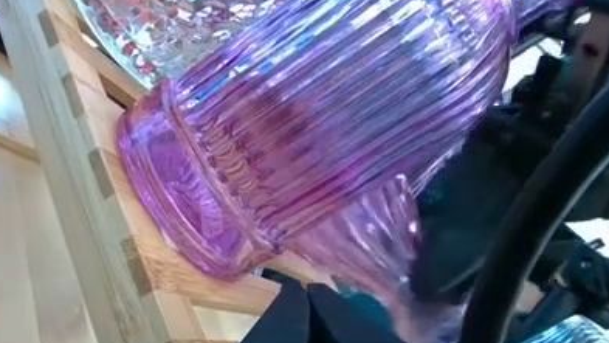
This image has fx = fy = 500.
Checking: how far is the point at [434, 301] from the ribbed pink vase near [346, 103]? [inches] A rough figure will do. ~4 in.
Distance of the ribbed pink vase near [346, 103] from the lens? [inches] A rough figure will do. ~5 in.
Depth of the point at [185, 19] from the viewer? [inches] A rough figure will do. ~7 in.
Depth to the point at [368, 342], please. [inches] A rough figure will do. ~3 in.
Estimate the camera's range to the point at [434, 301]. [inches] A rough figure will do. ~8 in.
